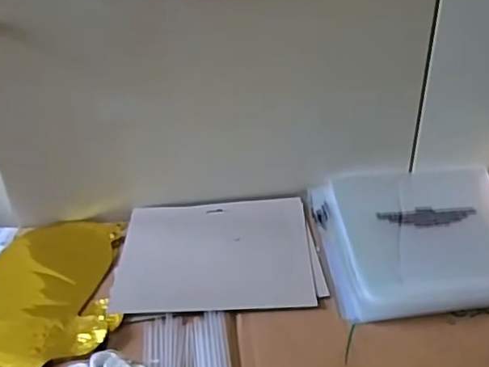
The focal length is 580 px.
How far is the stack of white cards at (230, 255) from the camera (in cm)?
59.8
